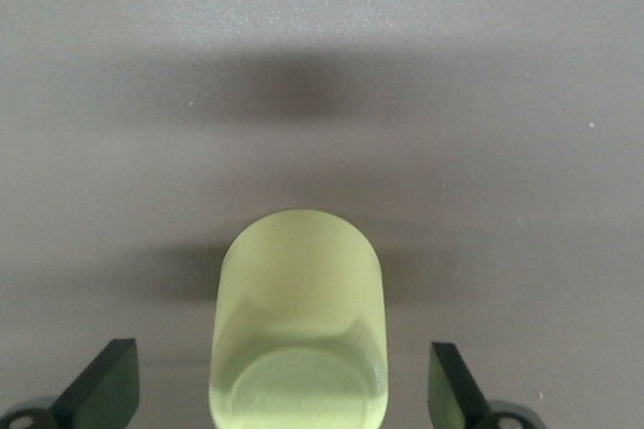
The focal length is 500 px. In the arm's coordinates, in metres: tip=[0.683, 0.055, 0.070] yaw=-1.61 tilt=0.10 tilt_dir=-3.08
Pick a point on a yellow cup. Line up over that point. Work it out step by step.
Yellow cup: pixel (299, 340)
Spot straight below the gripper: (288, 354)
Offset right in the image ~ 0.005 m
Offset up in the image ~ 0.012 m
Image right, in the arm's axes = (cos(yaw), sin(yaw)) = (cos(-1.61), sin(-1.61)) = (-0.039, -0.999)
Image up, in the arm's axes = (-sin(yaw), cos(yaw)) = (0.999, -0.039)
Move = offset right * image right + offset up * image up = 0.005 * (-0.039, -0.999) + 0.012 * (0.999, -0.039) = (0.012, -0.005) m
Target = tip + move = (0.683, 0.055) + (0.012, -0.005) = (0.695, 0.050) m
Length of the move = sqrt(0.012**2 + (-0.005)**2) = 0.013 m
Lined up already (within 0.02 m)? 0.013 < 0.02, so yes
